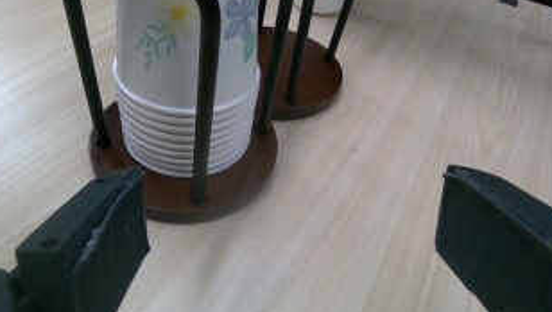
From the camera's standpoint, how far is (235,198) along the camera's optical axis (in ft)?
0.655

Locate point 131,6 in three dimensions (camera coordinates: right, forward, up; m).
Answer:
(-0.056, 0.147, 0.057)

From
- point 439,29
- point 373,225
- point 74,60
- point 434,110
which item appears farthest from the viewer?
point 439,29

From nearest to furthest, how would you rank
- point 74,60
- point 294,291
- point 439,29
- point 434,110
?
point 294,291
point 74,60
point 434,110
point 439,29

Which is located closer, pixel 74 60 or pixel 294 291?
pixel 294 291

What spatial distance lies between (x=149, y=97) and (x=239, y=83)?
4.0 centimetres

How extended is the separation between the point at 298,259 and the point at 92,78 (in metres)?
0.131

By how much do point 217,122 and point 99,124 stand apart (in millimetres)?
66

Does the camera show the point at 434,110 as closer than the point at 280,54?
No

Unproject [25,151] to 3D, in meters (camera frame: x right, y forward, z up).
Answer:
(-0.142, 0.212, 0.003)

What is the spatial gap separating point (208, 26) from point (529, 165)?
25.2 cm

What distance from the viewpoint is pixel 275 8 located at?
1.254 feet

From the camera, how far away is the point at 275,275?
18.6 centimetres

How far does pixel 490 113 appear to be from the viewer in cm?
31.0

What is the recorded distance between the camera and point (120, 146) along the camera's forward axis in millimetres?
211

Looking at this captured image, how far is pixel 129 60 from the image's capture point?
16.2 cm

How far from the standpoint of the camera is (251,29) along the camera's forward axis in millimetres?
167

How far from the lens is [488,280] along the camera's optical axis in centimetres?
8.1

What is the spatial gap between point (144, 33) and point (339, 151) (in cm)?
14.5

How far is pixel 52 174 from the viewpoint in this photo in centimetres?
20.4

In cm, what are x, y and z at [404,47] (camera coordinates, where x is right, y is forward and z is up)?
(11.7, 36.5, 9.9)

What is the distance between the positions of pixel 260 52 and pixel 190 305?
0.646 ft

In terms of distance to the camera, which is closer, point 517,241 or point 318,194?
point 517,241
